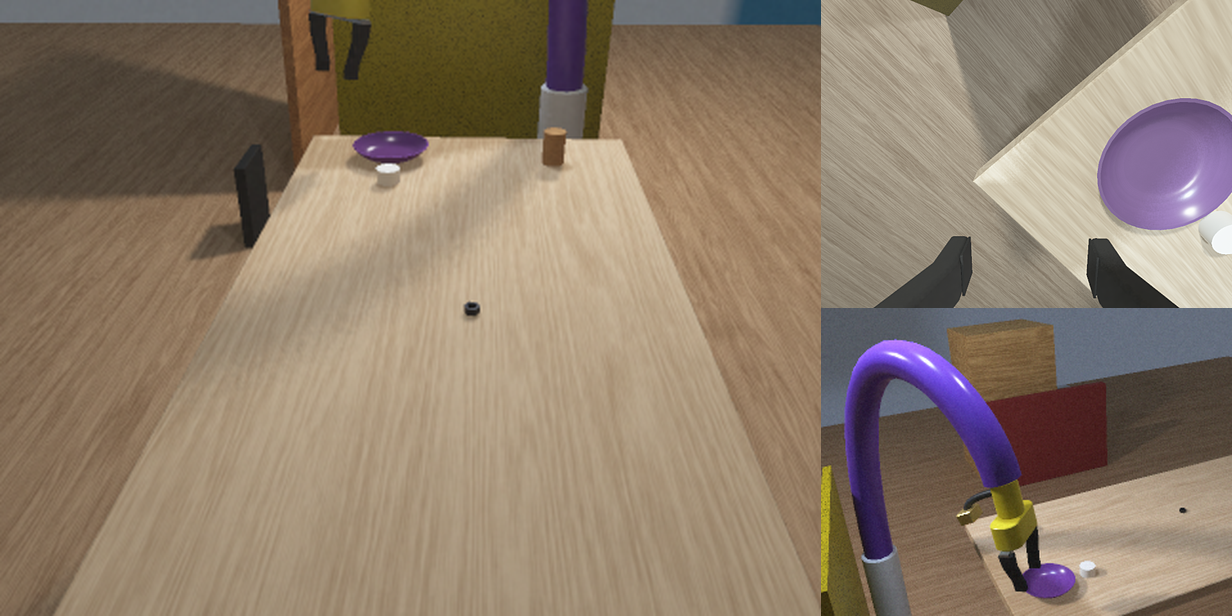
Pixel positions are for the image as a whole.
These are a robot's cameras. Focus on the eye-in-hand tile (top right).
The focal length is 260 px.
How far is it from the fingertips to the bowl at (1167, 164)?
16.8 centimeters

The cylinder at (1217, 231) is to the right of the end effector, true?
yes

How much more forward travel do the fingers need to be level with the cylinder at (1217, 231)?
9.9 centimeters

